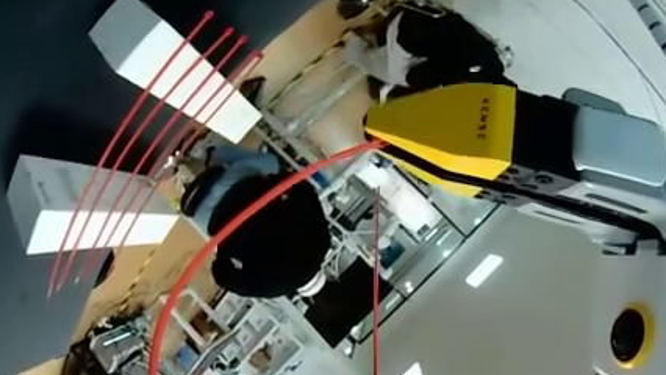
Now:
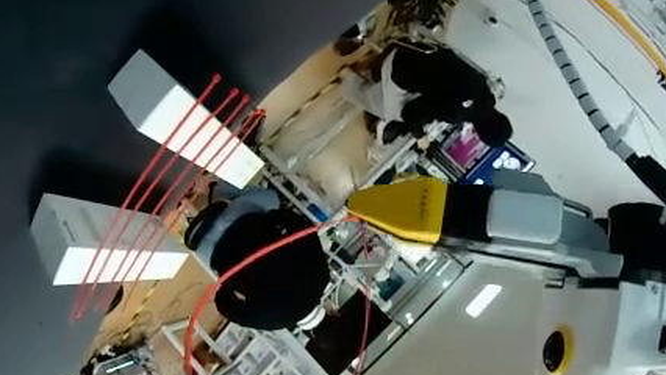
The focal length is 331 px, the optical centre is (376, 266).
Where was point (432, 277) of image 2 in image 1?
[432, 246]
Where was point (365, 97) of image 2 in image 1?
[369, 61]
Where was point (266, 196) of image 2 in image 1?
[266, 160]
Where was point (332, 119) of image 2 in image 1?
[334, 83]
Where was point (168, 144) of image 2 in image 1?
[151, 89]
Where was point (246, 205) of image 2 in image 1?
[244, 169]
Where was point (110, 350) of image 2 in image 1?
[107, 322]
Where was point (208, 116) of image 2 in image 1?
[198, 58]
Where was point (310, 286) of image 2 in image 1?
[312, 251]
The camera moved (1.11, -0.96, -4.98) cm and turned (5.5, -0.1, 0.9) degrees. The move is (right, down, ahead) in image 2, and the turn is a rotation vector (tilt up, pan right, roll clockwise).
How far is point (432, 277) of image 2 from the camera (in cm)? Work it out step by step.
Match in image 1: (432, 246)
Lens distortion: small
Without the rotation = (432, 246) rotated by (-5.5, 0.1, -0.9) degrees = (432, 277)
Parallax in x = 432 − 432 = 0 px, too small to triangulate
Depth ≈ 655.6 cm
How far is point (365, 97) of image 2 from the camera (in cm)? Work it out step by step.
Match in image 1: (369, 61)
Lens distortion: too large to triangulate
Depth ≈ 189.4 cm
